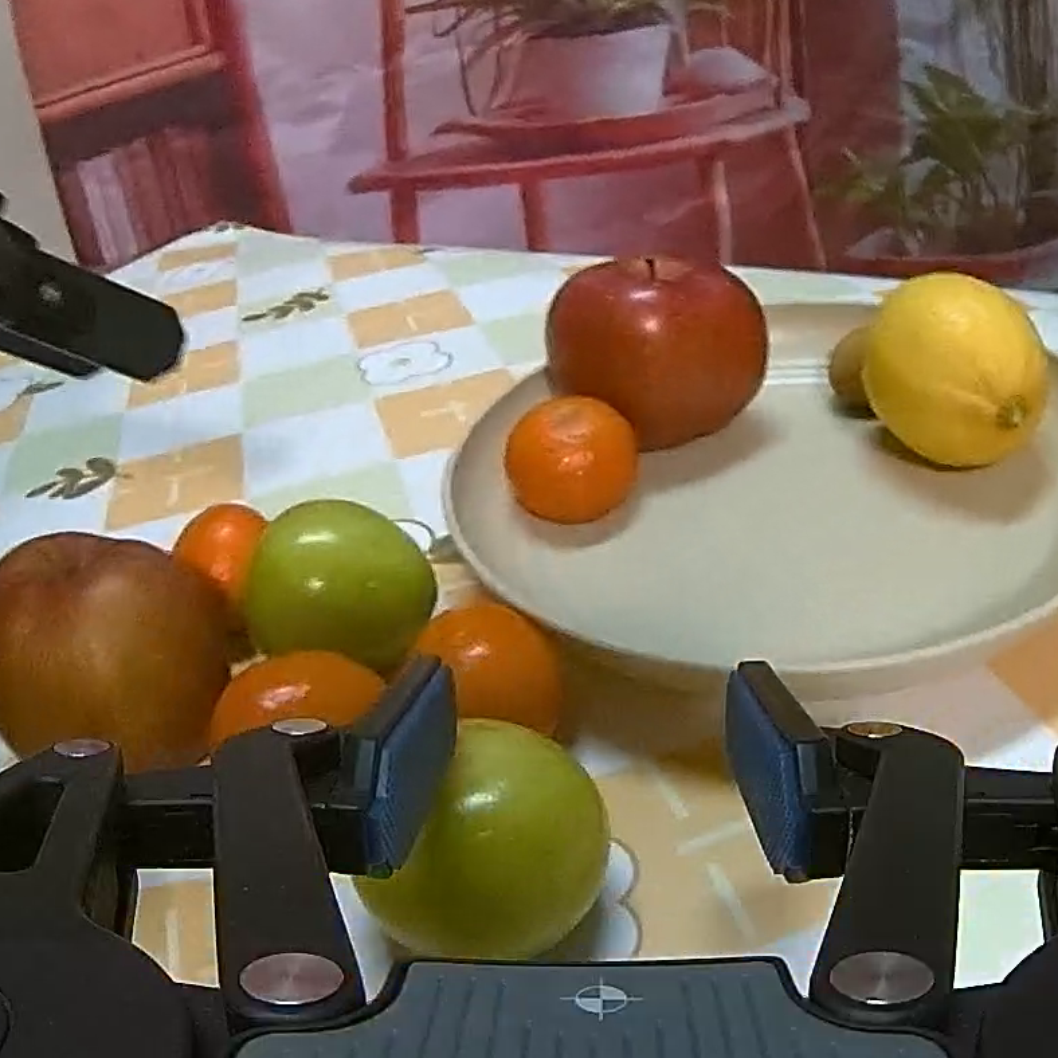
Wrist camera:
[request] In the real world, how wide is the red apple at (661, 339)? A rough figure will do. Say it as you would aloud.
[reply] sixty-nine millimetres
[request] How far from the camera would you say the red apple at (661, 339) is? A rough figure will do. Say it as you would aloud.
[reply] two hundred ninety-three millimetres
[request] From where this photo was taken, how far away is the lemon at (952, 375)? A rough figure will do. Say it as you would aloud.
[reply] two hundred sixty-four millimetres
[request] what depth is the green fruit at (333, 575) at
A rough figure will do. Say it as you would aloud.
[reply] two hundred thirty-one millimetres
